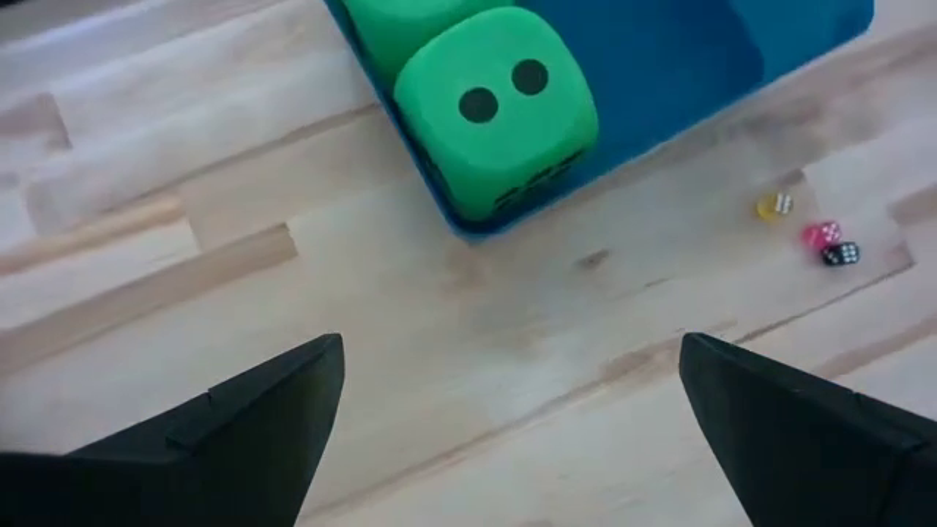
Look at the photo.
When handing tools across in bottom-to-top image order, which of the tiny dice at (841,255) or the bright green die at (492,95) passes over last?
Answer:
The bright green die
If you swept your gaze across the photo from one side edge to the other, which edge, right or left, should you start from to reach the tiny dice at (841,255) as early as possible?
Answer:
Right
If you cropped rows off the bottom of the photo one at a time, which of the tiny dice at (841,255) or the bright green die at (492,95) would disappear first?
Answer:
The tiny dice
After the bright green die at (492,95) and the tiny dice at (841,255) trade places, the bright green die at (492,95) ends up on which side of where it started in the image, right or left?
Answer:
Right
